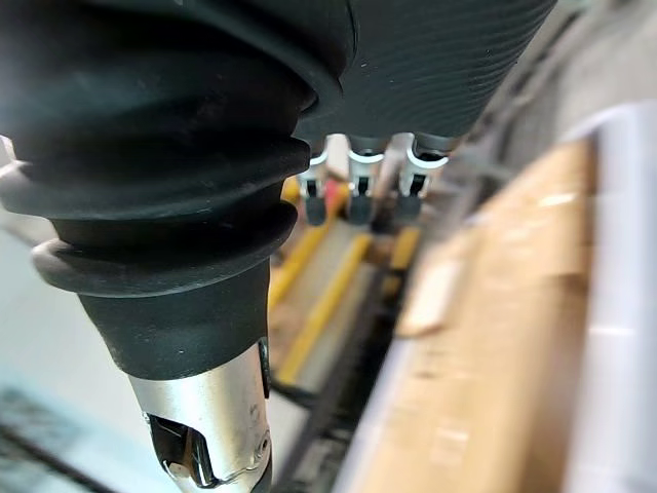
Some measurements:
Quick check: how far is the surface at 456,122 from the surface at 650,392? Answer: 171 millimetres.
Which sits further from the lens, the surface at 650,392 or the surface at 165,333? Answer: The surface at 650,392.
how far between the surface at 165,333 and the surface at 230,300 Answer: 16 millimetres.
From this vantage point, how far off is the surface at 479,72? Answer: 68 millimetres.
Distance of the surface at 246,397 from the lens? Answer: 93 millimetres.
